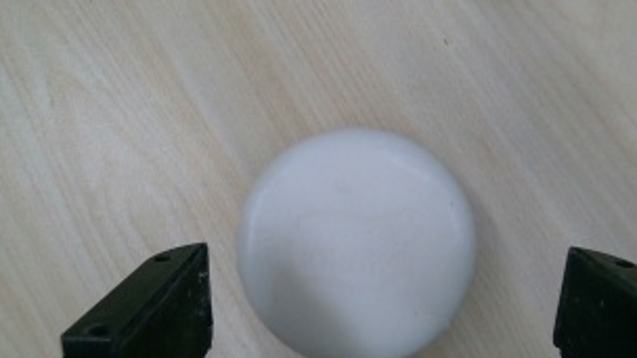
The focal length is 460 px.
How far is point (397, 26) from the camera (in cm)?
15.3
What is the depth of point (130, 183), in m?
0.15
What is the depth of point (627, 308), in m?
0.07
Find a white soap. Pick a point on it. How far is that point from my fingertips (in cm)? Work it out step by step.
Where the fingertips would meet: pixel (374, 260), depth ~ 11.2 cm
White soap: pixel (357, 233), depth ~ 11.7 cm
Ahead = object depth - fingertip depth = 11.7 - 11.2 = 0.5 cm
Right of the fingertips ~ -0.4 cm
Down from the fingertips ~ -0.7 cm
Straight-line distance = sqrt(ahead**2 + right**2 + down**2) = sqrt(0.5**2 + (-0.4)**2 + (-0.7)**2) = 0.9 cm
